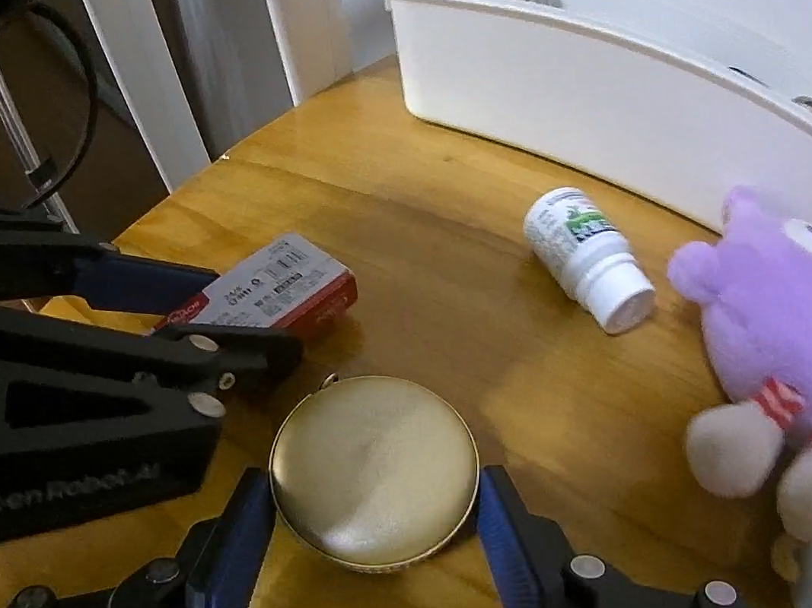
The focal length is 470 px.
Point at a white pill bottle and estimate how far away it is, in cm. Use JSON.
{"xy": [590, 257], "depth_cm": 15.0}
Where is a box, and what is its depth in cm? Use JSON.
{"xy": [278, 292], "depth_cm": 15.8}
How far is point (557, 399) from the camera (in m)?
0.148
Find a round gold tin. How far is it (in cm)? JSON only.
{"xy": [374, 473], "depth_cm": 11.8}
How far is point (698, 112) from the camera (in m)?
0.159
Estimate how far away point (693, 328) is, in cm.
15.7
